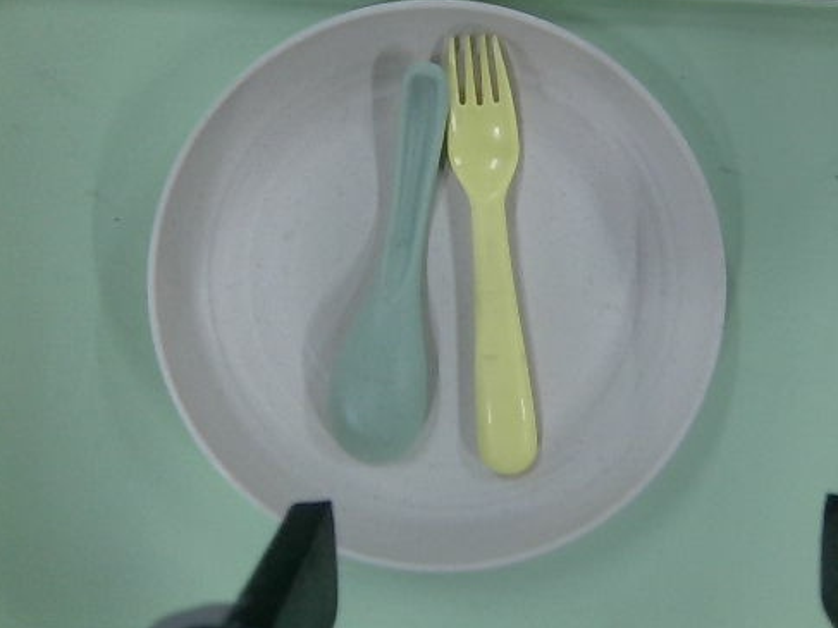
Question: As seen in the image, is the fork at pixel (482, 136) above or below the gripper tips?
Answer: Above

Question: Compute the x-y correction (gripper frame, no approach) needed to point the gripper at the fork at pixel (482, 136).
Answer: Left by 2.5 centimetres, then up by 7.9 centimetres

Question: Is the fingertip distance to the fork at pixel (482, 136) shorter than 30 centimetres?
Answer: Yep

